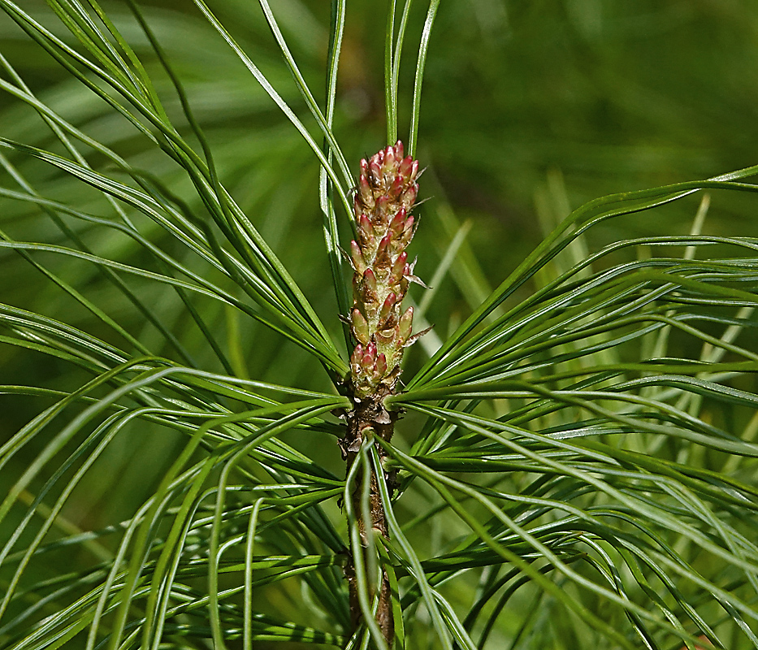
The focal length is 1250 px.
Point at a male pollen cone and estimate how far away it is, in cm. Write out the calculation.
Position in the image: (382, 270)
Edge pixels: (372, 394), (389, 148)
Apparent span = sqrt((389 - 372)^2 + (394 - 148)^2) = 247 px
Real span: about 3.7 cm
Depth = focal length * real span / apparent span = 1250 * 3.7 / 247 = 18.7 cm
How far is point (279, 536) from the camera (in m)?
0.21
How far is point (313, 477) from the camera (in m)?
0.19
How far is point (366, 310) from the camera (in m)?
0.19
